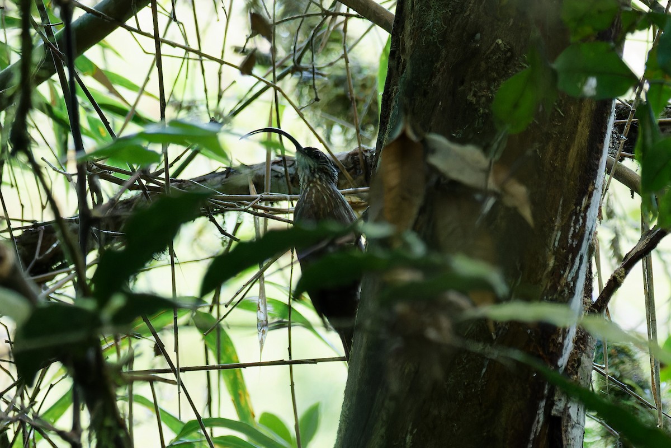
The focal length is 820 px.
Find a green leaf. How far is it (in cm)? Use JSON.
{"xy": [265, 250], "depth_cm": 55.6}
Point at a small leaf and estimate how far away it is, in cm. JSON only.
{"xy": [144, 239], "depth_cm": 57.2}
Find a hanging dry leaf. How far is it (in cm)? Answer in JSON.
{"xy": [400, 181], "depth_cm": 69.0}
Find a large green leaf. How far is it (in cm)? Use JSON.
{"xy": [164, 137], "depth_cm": 65.3}
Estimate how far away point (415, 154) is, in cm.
69.9
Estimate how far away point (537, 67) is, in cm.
77.7
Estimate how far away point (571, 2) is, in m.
0.847
